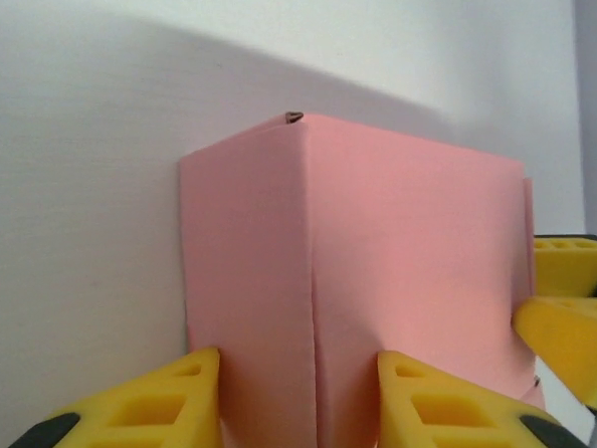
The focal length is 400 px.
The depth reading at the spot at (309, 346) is 7.5 cm.
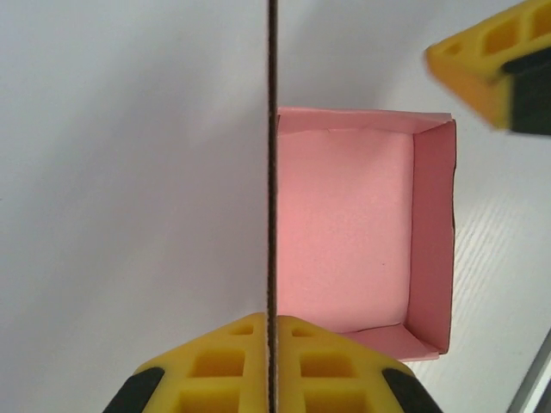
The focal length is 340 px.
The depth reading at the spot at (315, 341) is 7.4 cm.
